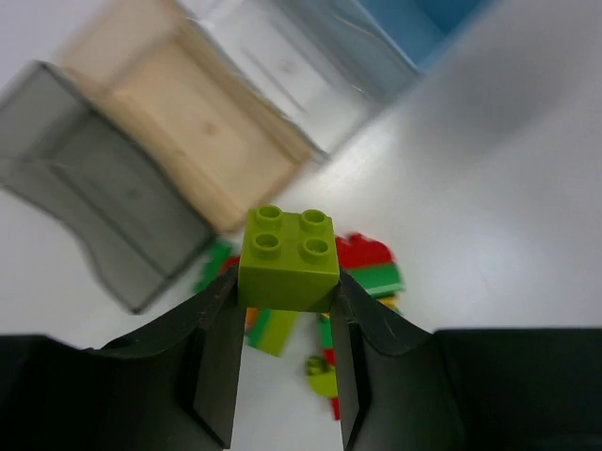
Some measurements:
Before I do anything, I need to know how wide the lime green lego at (289, 262) is. Say it as you would aloud. Answer: three centimetres
Measure how far the lime green lego at (289, 262) and the tan container at (143, 60) are from each other. Say it as you would aloud. Answer: twenty-six centimetres
Give me the range from the camera to the tan container. Say it as you would aloud. Answer: twenty-nine centimetres
